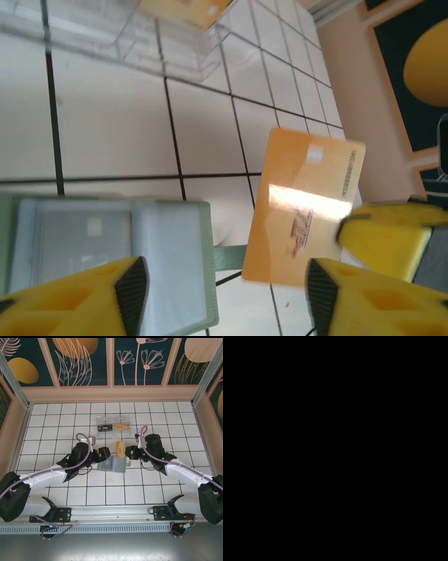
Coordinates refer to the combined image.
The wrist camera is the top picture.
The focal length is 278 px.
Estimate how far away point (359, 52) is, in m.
0.657
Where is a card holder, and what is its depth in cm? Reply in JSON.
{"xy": [162, 259], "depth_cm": 20.6}
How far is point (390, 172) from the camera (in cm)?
60.7
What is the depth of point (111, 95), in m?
0.219
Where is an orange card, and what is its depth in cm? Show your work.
Position in the image: (304, 205)
Endpoints: (288, 286), (318, 136)
Size in the image = √((318 - 288)² + (286 - 136)²) = 153 px
Physical size ≈ 8.3 cm
Depth = focal length · physical size / size in the image = 278 · 8.3 / 153 = 15.1 cm
